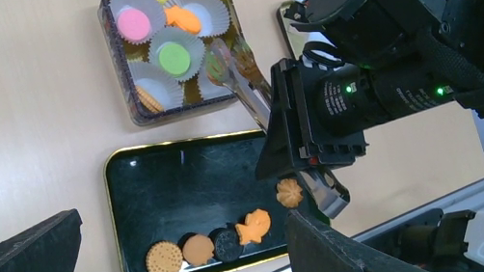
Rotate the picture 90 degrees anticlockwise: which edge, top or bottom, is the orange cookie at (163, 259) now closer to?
Bottom

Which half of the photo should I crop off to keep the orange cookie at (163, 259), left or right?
Right

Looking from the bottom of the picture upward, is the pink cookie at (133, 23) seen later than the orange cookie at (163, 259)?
Yes

